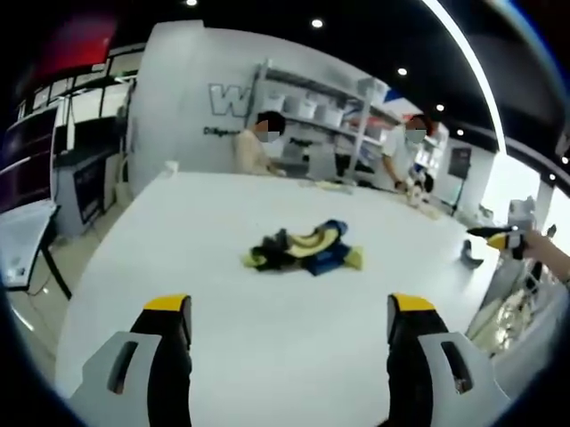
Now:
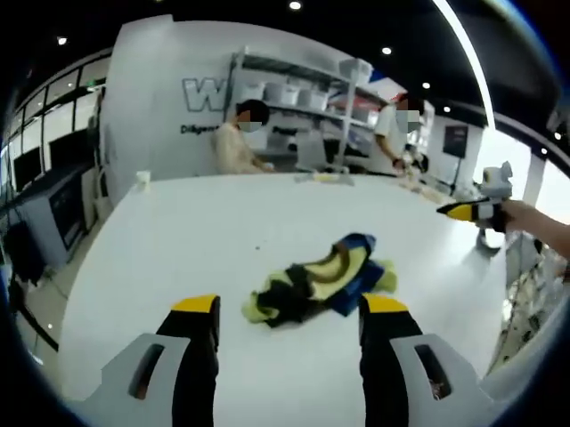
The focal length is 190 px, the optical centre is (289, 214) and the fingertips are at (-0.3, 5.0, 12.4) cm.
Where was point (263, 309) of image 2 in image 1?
[255, 257]
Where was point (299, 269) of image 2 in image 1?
[283, 232]
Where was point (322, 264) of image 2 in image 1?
[304, 238]
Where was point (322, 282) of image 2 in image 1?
[300, 246]
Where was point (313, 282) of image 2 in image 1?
[293, 244]
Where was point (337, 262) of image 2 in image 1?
[315, 238]
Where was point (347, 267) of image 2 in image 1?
[321, 241]
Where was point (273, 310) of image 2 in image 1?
[262, 258]
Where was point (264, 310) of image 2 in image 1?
[256, 258]
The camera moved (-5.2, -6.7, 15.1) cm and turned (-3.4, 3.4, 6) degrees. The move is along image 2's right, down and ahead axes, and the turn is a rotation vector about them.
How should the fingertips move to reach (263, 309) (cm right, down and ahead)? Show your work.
Same point in image 1: (255, 257)
Lens distortion: too large to triangulate
Estimated depth ≈ 27.7 cm
Right of the camera ≈ -4.2 cm
Down from the camera ≈ 15.3 cm
Offset = (right, down, depth) - fingertips = (-4.2, 15.3, 27.7) - (-0.3, 5.0, 12.4) = (-3.9, 10.3, 15.3) cm
Between the fingers? no
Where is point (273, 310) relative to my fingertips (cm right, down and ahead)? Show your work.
Same point in image 1: (262, 258)
Lens distortion: too large to triangulate
Estimated depth ≈ 27.1 cm
Right of the camera ≈ -2.5 cm
Down from the camera ≈ 15.3 cm
Offset = (right, down, depth) - fingertips = (-2.5, 15.3, 27.1) - (-0.3, 5.0, 12.4) = (-2.2, 10.3, 14.7) cm
Between the fingers? no
